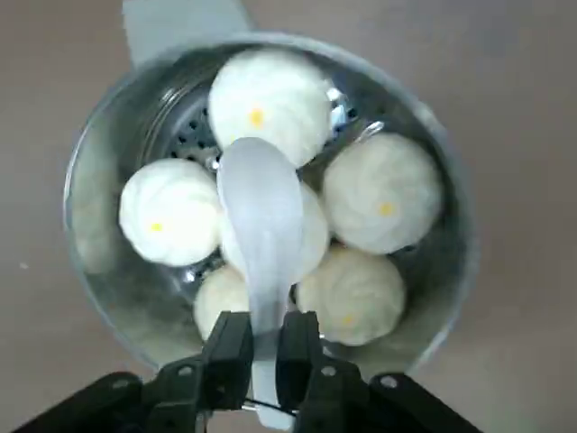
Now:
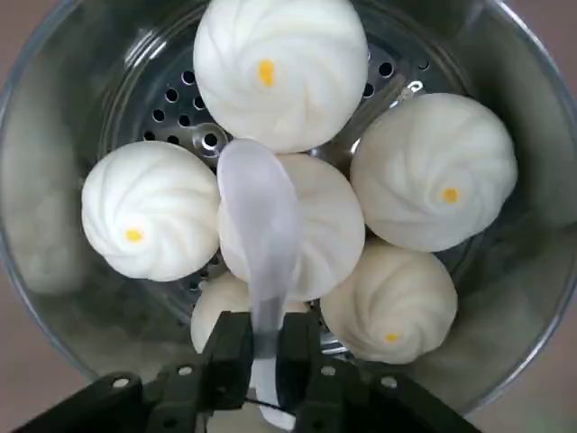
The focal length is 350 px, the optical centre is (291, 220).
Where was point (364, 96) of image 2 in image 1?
[336, 134]
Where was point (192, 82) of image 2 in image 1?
[208, 117]
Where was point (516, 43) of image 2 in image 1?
[414, 110]
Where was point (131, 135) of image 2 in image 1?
[160, 153]
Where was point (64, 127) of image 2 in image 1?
[114, 147]
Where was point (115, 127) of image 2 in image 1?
[149, 147]
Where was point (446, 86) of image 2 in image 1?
[397, 129]
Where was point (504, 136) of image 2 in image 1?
[429, 167]
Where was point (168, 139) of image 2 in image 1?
[187, 157]
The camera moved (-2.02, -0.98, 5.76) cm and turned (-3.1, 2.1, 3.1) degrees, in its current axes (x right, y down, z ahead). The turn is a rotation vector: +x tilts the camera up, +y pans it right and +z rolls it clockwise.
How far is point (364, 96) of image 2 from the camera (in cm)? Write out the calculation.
In image 1: (336, 134)
Lens distortion: small
Corrected for the turn = (336, 134) rotated by (3.1, -2.1, -3.1) degrees = (318, 112)
Disparity in x = 318 - 364 = -46 px
Pixels from centre = 318 - 291 = 27 px
Depth = (focal length × move right - pixels from centre × move ahead) / disparity = (350 × (-2.02) - 27 × 5.76) / (-46) = (-707 - 155.52) / (-46) = -862.52 / (-46) = 18.8 cm
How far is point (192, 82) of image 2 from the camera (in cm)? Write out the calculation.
In image 1: (208, 117)
Lens distortion: small
Corrected for the turn = (208, 117) rotated by (3.1, -2.1, -3.1) degrees = (187, 100)
Disparity in y = 100 - 82 = 18 px
Pixels from centre = 100 - 220 = -120 px
Depth = (focal length × move down - pixels from centre × move ahead) / disparity = (350 × (-0.98) - (-120) × 5.76) / 18 = (-343 - (-691.2)) / 18 = 348.2 / 18 = 19.3 cm
